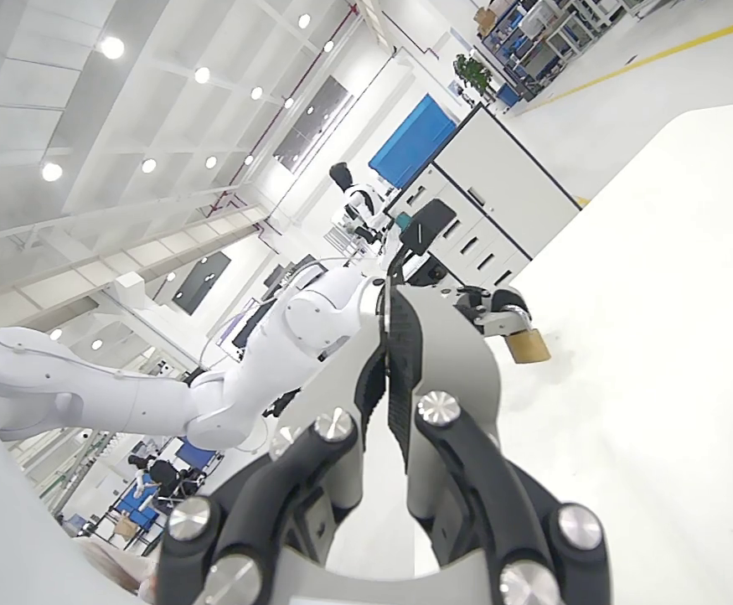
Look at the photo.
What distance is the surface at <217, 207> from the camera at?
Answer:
From the lens, the surface at <217, 207> is about 20.9 ft away.
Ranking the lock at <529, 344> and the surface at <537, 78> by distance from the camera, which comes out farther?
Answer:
Of the lock at <529, 344> and the surface at <537, 78>, the more remote from the camera is the surface at <537, 78>.
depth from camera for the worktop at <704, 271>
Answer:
The camera sees the worktop at <704, 271> at a depth of 1.1 ft.
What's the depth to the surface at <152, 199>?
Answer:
The camera is separated from the surface at <152, 199> by 17.8 ft.
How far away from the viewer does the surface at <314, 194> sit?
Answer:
The camera is separated from the surface at <314, 194> by 20.2 ft.
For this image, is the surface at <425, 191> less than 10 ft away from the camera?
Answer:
Yes.
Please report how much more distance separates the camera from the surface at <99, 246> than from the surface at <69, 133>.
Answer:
The depth gap between the surface at <69, 133> and the farther surface at <99, 246> is 4.4 ft.
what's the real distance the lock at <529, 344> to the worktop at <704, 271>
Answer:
The Euclidean distance from the lock at <529, 344> to the worktop at <704, 271> measures 0.5 ft.
